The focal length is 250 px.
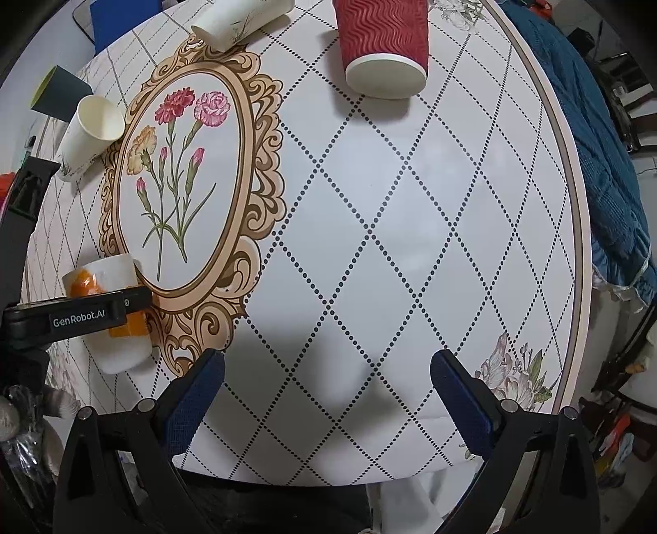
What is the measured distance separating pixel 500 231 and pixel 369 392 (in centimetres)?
17.7

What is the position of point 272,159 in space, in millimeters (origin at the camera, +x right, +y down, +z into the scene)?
(-43, -93, 179)

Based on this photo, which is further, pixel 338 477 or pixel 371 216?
pixel 338 477

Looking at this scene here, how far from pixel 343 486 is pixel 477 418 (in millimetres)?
228

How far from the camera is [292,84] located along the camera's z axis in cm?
17.2

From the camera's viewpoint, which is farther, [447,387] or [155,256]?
[155,256]

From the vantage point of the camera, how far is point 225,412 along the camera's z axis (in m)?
0.199

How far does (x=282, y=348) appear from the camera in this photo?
191 mm

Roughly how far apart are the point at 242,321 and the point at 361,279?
0.323 feet

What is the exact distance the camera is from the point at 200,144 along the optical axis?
180mm

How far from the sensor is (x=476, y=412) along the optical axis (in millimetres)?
63

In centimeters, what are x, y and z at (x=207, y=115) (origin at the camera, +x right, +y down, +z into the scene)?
(-10.8, -14.8, 17.6)

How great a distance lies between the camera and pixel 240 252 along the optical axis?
18.6 centimetres

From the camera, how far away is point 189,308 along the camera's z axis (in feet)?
0.628

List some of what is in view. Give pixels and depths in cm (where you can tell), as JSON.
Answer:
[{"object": "dark teal cup", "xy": [56, 95]}, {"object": "round table", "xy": [411, 247], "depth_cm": 18.1}, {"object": "red ribbed cup", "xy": [381, 46]}, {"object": "blue cloth", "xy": [608, 164]}]

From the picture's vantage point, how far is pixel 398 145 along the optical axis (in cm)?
17.5

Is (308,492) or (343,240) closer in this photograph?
(343,240)
